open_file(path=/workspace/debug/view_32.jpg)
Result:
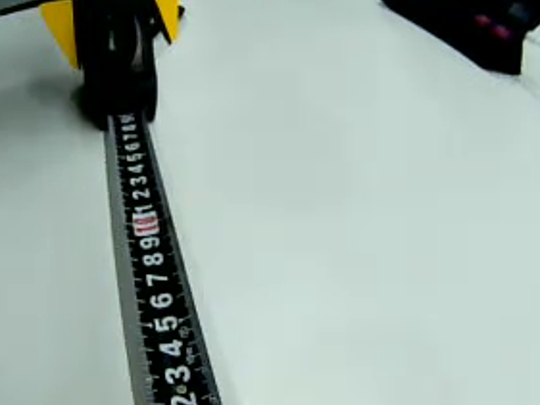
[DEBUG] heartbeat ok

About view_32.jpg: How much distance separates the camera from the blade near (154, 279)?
15.1 centimetres
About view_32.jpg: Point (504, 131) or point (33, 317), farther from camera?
point (504, 131)
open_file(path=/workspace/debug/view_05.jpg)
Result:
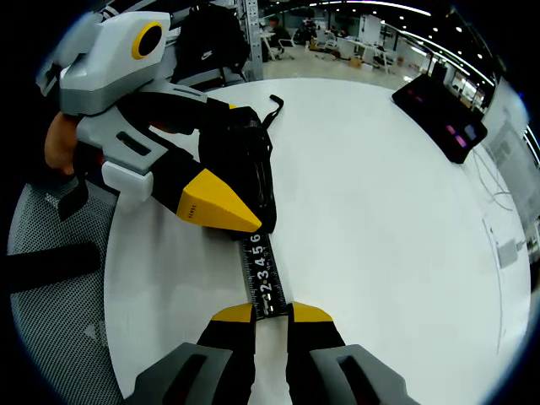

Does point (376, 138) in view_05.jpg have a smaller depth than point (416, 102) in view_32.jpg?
yes
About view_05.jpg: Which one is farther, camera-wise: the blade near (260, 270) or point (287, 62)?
point (287, 62)
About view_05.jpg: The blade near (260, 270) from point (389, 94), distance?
53.3 centimetres
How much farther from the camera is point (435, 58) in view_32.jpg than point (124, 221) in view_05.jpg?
21.4 centimetres
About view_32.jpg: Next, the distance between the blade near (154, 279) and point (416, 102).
24.4 centimetres
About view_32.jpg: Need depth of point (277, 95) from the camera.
27.7 centimetres
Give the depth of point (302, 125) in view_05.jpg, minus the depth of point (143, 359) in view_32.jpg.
9.9 centimetres
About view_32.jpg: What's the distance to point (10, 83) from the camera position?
27.7 centimetres
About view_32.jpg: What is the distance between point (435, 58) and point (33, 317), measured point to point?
41.6 centimetres
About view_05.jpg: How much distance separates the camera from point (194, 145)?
23.2 centimetres
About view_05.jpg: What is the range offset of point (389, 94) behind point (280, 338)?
21.0 centimetres
